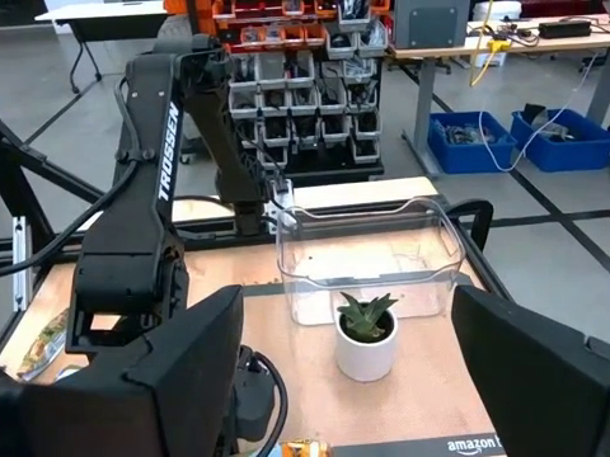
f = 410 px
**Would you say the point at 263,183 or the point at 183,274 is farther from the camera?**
the point at 263,183

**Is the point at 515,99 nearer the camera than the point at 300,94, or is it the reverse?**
the point at 300,94

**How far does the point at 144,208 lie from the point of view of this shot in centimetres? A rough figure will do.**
around 31 centimetres

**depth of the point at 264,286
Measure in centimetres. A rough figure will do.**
around 67 centimetres

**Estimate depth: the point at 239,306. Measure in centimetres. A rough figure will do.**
around 10 centimetres

